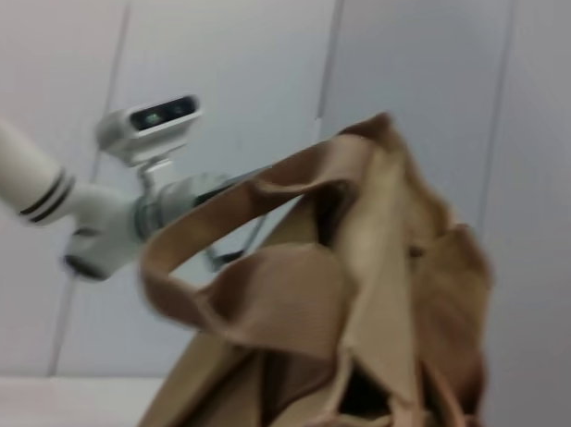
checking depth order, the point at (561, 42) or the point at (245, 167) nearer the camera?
the point at (561, 42)
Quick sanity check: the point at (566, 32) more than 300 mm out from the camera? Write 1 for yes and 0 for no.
1
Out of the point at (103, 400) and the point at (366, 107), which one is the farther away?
the point at (366, 107)
